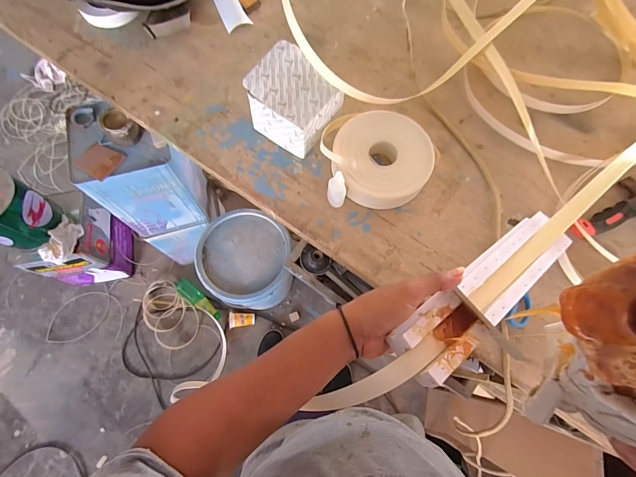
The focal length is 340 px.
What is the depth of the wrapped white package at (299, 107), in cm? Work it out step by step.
Opposite edges: (249, 71), (319, 137)
Physical size ≈ 17.6 cm
Size in the image = √((319 - 249)² + (137 - 71)²) = 96 px
Depth = focal length × physical size / size in the image = 340 × 17.6 / 96 = 62.3 cm
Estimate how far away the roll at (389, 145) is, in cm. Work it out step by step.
Opposite edges: (321, 152), (435, 152)
Physical size ≈ 20.6 cm
Size in the image = 435 - 321 = 114 px
Depth = focal length × physical size / size in the image = 340 × 20.6 / 114 = 61.4 cm
